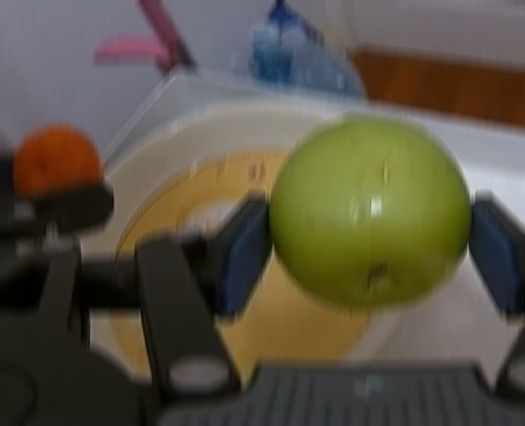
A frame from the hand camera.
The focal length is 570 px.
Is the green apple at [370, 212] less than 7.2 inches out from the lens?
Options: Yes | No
Yes
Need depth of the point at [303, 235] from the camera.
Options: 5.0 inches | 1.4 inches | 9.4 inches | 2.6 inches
5.0 inches
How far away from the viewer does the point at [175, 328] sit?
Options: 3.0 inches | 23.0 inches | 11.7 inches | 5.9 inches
3.0 inches
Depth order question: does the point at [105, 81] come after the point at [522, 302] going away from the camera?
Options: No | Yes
Yes
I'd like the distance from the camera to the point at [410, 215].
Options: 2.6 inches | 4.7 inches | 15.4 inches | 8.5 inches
4.7 inches
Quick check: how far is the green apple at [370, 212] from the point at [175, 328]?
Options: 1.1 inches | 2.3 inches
2.3 inches
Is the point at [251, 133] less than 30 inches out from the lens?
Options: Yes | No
Yes
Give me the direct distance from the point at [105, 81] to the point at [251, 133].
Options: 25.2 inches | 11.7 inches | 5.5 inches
25.2 inches
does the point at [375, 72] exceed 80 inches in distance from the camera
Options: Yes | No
No
